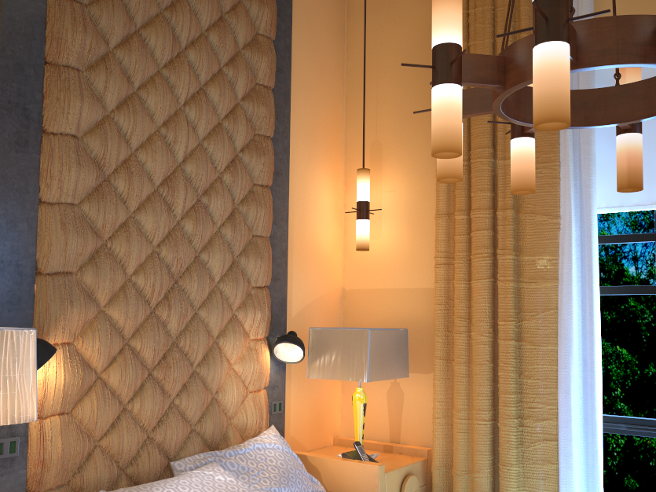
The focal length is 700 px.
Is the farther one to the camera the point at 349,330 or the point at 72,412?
the point at 349,330

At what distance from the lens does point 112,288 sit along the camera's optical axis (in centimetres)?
307

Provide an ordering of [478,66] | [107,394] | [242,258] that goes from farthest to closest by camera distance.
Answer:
[242,258], [107,394], [478,66]

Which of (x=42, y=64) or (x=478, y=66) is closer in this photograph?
(x=478, y=66)

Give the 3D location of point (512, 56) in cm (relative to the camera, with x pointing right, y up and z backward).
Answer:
(53, 54, -204)

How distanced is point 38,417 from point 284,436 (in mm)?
1676

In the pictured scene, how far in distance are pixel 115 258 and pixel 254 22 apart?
1713 mm

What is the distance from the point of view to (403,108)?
470cm

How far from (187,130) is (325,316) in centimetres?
169

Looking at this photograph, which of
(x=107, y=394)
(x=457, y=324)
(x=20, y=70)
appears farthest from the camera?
(x=457, y=324)

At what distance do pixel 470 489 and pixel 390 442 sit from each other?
683mm

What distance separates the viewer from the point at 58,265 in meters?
2.86

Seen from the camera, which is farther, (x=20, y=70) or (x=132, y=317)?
(x=132, y=317)

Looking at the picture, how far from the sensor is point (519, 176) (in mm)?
2557

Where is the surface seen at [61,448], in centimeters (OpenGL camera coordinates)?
(-109, -82, -279)

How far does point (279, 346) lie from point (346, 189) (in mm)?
1354

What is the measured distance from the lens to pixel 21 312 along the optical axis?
2.74 m

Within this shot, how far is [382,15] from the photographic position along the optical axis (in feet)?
15.9

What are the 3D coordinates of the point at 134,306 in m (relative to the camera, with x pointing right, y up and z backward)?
(-0.88, -0.28, -3.16)

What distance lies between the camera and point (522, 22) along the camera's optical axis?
4.10m

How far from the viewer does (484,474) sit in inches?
154

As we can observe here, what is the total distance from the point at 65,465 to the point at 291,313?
179 centimetres

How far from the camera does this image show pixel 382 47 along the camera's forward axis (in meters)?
4.83
